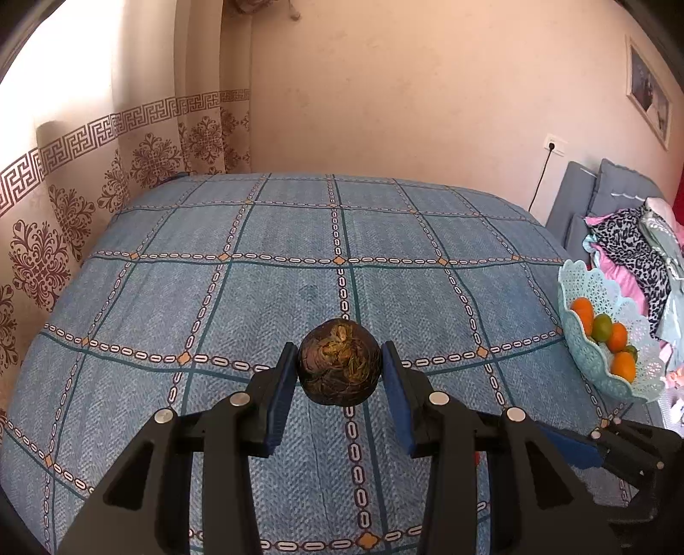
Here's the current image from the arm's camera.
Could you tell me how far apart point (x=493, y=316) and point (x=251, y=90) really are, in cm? 112.8 cm
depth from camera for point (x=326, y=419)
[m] 0.160 m
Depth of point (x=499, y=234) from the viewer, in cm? 35.8 cm
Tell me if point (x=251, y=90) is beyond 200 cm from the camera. no
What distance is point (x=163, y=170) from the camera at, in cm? 45.8 cm
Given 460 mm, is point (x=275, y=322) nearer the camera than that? yes
